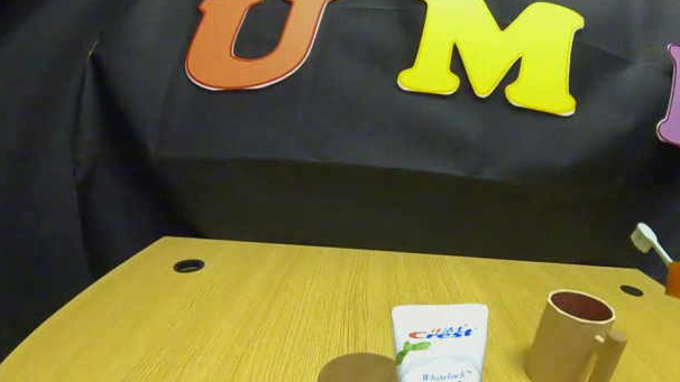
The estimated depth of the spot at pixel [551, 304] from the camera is 260 mm.
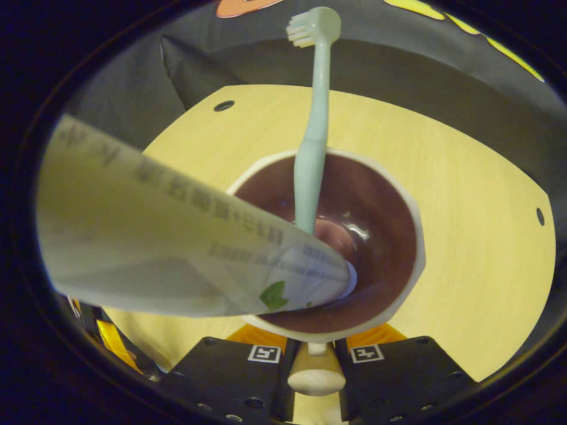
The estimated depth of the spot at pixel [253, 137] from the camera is 288 mm.
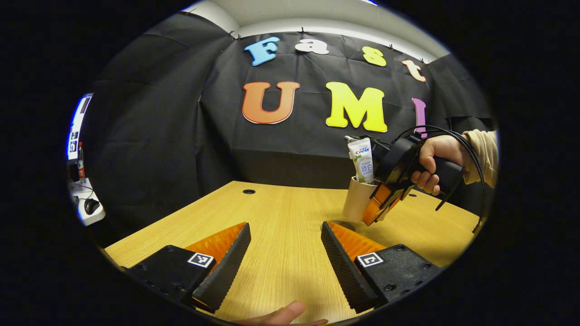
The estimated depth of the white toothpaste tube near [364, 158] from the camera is 241 mm.
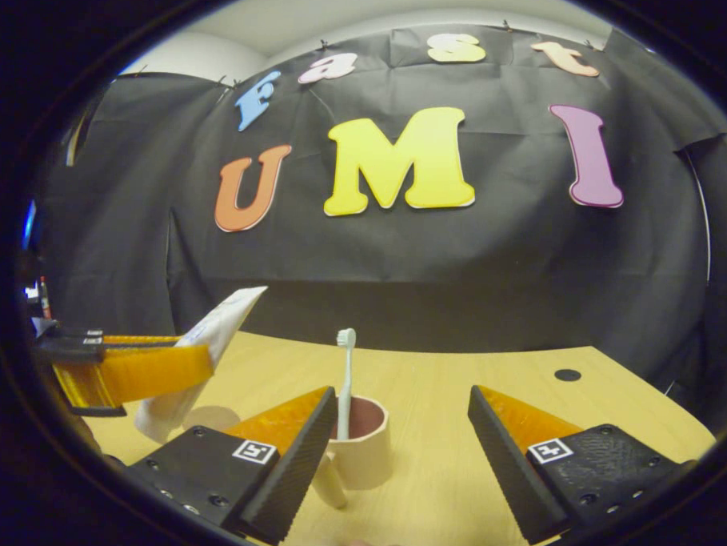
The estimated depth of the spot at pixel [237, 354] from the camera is 508 mm.
